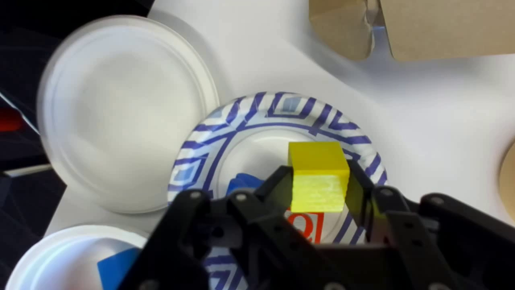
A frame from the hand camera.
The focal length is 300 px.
I need to know which of the red-lettered block at column 307, row 225 and the yellow cube at column 320, row 177 is farther from the camera. Answer in a sentence.

Comparing the red-lettered block at column 307, row 225 with the yellow cube at column 320, row 177, the object at greater depth is the yellow cube.

I need to know which of the plate at column 188, row 159 and the white round lid at column 124, row 109 is farther from the camera. Answer in a sentence.

Comparing the plate at column 188, row 159 with the white round lid at column 124, row 109, the object at greater depth is the white round lid.

